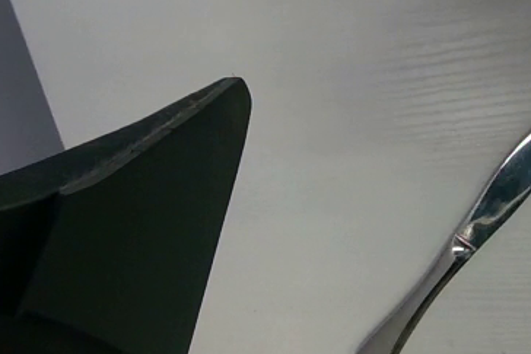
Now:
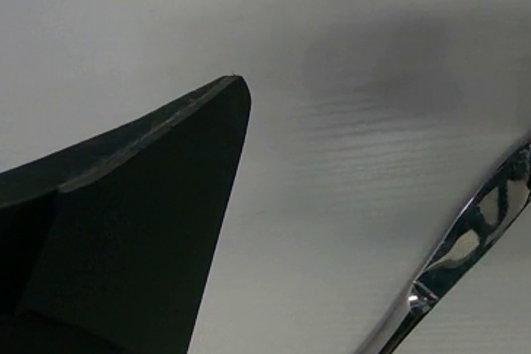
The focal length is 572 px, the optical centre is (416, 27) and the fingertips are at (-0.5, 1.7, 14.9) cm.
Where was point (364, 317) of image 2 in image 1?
[418, 260]
